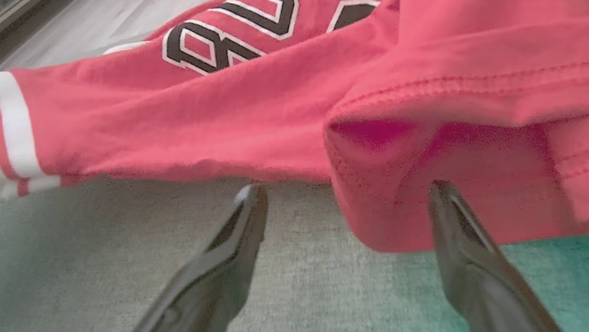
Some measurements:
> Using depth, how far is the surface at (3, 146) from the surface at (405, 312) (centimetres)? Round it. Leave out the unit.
16
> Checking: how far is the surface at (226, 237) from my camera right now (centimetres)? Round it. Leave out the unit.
9
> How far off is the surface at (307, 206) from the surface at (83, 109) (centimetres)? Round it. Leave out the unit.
11
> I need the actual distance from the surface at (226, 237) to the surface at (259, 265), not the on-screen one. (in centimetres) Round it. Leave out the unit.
6
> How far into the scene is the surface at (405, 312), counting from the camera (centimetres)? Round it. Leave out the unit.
12
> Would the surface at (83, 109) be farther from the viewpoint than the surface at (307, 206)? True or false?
true
